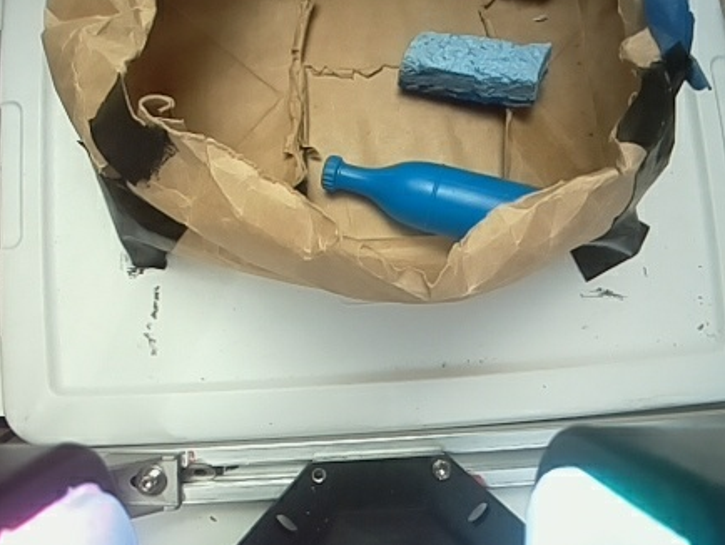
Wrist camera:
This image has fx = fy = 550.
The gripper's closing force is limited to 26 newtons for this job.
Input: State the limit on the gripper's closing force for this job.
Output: The gripper's closing force is limited to 26 newtons.
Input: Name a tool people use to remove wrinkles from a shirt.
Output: A clothes iron
Input: Find the distance between the white tabletop near [388, 360] and the camera. (in inches) Reply in plain English.
Output: 11.6 inches, roughly.
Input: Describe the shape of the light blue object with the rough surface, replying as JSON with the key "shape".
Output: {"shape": "rectangular block"}
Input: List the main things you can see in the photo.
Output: Paper bag, blue bottle-shaped object, light blue block, black tape, white surface
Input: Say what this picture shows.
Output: An open brown paper container taped to a white surface holds a blue bottle-shaped object and a rough light blue block, with parts of a gripper at the bottom edge.
